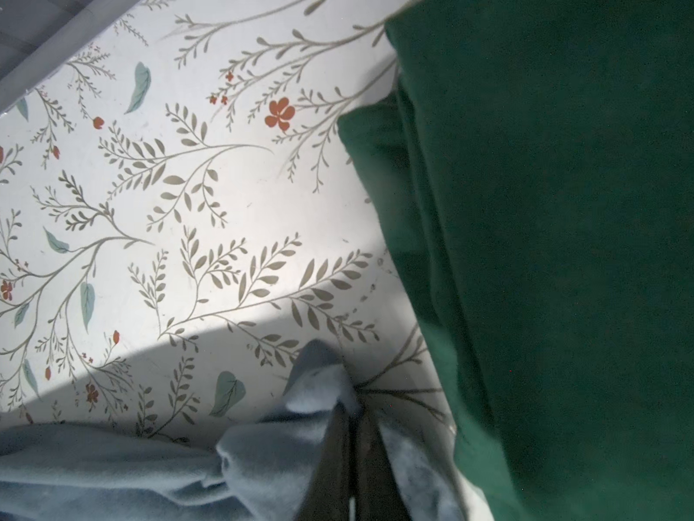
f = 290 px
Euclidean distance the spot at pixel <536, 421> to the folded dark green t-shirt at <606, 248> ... 2 inches.
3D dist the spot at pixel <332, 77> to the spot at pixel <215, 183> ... 3 inches.
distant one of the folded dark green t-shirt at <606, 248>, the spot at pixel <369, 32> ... The spot at pixel <369, 32>.
